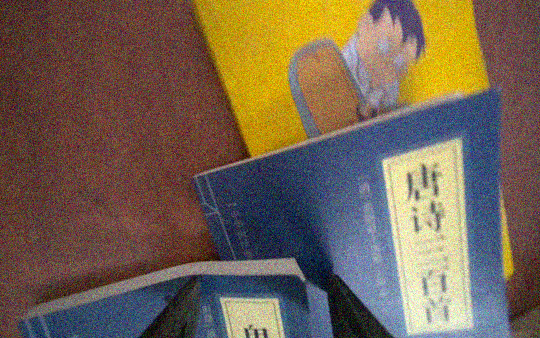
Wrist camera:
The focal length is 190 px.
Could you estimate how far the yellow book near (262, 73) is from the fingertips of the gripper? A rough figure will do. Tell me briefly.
approx 10 cm

